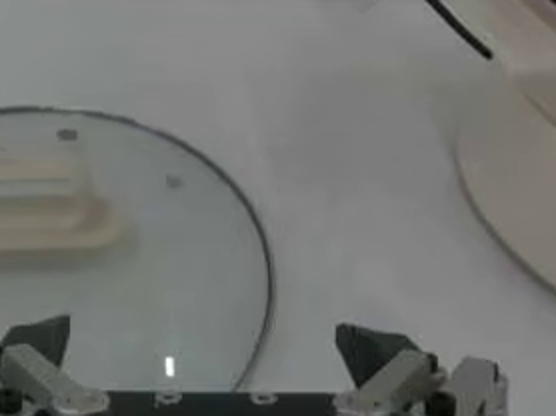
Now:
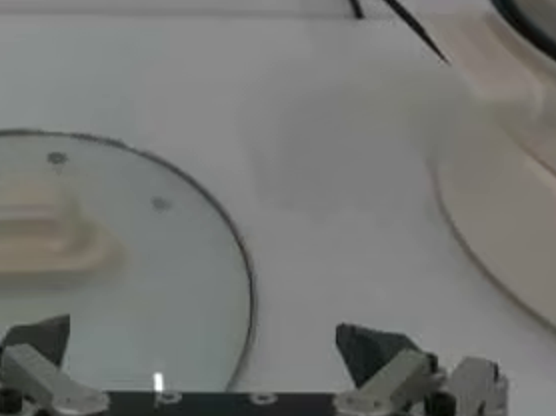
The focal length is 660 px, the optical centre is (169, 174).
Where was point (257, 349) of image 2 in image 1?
[273, 334]
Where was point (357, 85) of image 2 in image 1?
[372, 64]
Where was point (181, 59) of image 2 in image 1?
[192, 37]
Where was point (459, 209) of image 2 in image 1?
[481, 188]
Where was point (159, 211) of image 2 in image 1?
[173, 188]
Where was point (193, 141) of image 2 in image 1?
[205, 119]
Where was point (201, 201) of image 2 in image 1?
[215, 179]
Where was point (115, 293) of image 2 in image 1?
[128, 272]
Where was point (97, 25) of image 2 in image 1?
[105, 3]
